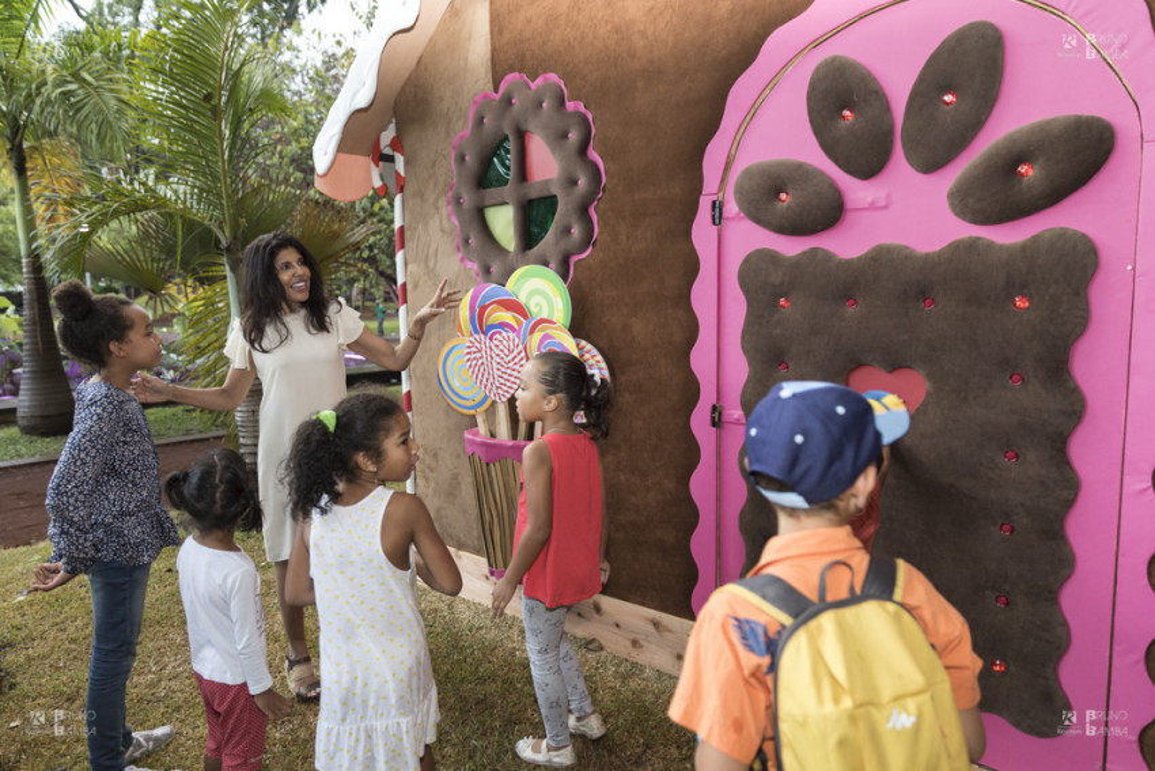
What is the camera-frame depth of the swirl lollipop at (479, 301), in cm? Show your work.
Edges: (457, 331), (504, 287)
Real span parallel to the image plane ≈ 28.9 cm
Span in the image = √((504 - 457)² + (331 - 287)²) = 64 px
Focal length ≈ 740 px
Distance = focal length · real span / span in the image = 740 · 28.9 / 64 = 334.2 cm
